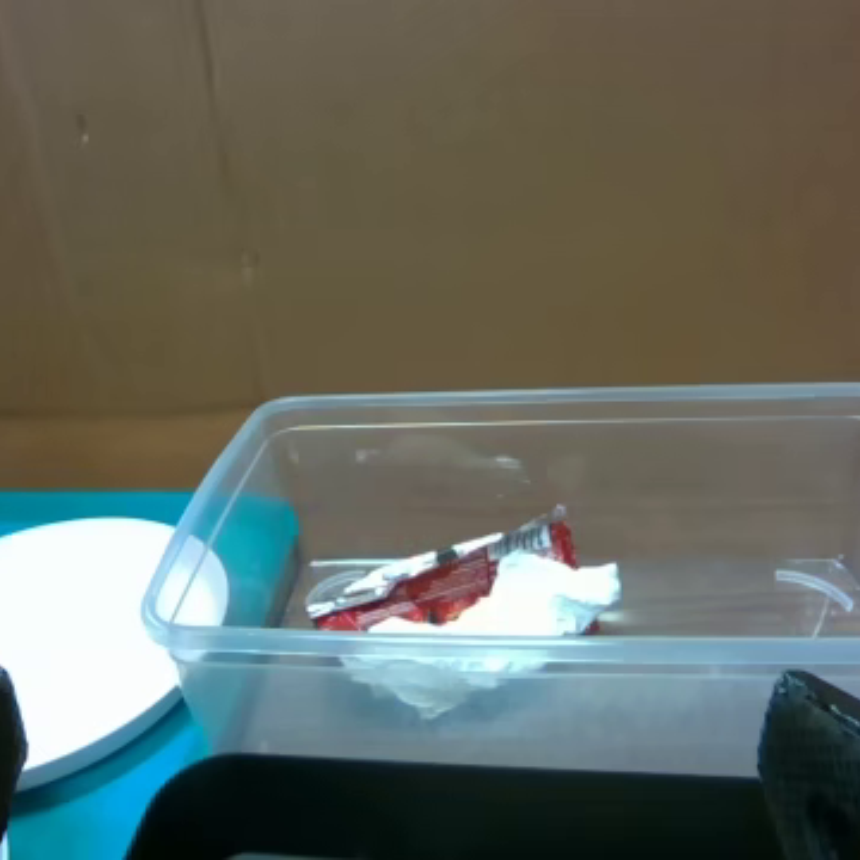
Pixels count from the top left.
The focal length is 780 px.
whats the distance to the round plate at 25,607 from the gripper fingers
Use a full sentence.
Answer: From the end effector fingertips to the round plate at 25,607 it is 375 mm.
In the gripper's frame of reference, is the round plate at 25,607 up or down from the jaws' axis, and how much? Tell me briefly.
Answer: It's 187 mm down.
